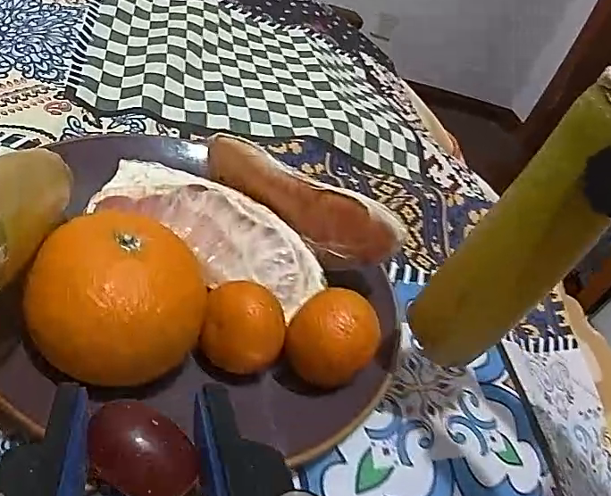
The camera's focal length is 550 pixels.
> How much extra depth does the spot at (377, 81) have over the spot at (480, 377)?
The spot at (377, 81) is 10.8 in farther back.
> What is the distance between the camera and the spot at (388, 244)?
It's about 8.8 in away.
> Say the depth of the spot at (301, 367).
7.9 in.
> Quick one: the spot at (382, 103) or the spot at (286, 235), which is farther out from the camera?
The spot at (382, 103) is farther.
> I want to know how far the spot at (493, 487) is from the camera.
Maybe 8.5 in.
